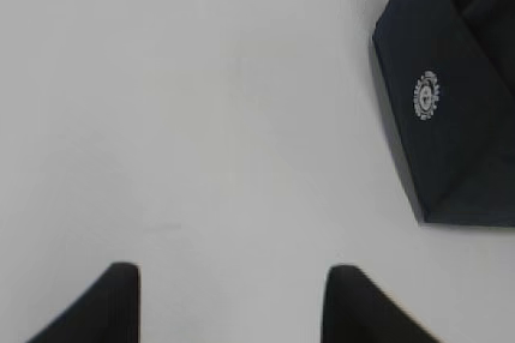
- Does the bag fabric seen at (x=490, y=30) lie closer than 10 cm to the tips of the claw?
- No.
